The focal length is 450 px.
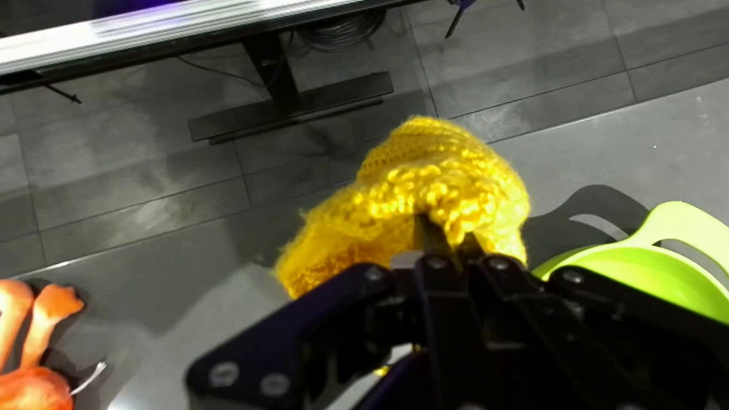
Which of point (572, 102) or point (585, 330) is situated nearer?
point (585, 330)

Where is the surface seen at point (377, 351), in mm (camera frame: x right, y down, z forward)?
(3, 40, 124)

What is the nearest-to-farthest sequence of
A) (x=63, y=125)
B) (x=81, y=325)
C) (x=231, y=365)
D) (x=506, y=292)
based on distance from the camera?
(x=231, y=365)
(x=506, y=292)
(x=81, y=325)
(x=63, y=125)

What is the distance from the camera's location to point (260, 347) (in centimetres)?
9.2

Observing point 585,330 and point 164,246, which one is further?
point 164,246

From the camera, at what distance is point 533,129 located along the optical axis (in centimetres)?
134.3

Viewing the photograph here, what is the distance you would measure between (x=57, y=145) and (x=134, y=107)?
243 mm

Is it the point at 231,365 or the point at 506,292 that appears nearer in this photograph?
the point at 231,365

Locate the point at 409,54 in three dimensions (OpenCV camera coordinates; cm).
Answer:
(13.4, -44.9, 134.0)

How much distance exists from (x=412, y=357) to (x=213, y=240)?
337 millimetres

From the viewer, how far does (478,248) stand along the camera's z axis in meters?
0.14

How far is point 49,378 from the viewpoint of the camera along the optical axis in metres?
0.35

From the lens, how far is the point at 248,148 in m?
1.30

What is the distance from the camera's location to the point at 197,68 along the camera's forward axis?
1323mm

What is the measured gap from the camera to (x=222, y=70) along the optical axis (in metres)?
1.32

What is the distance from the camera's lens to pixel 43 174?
1285 millimetres

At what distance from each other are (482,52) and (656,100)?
1.00m

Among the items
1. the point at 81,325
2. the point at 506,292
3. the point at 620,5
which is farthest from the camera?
the point at 620,5

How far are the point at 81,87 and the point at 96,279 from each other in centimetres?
116.9

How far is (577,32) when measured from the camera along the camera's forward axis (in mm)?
1372

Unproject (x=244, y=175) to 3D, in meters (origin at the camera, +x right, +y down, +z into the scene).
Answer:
(-0.347, -0.085, 1.296)

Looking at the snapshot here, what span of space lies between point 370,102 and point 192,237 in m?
0.99

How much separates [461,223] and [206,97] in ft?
4.29
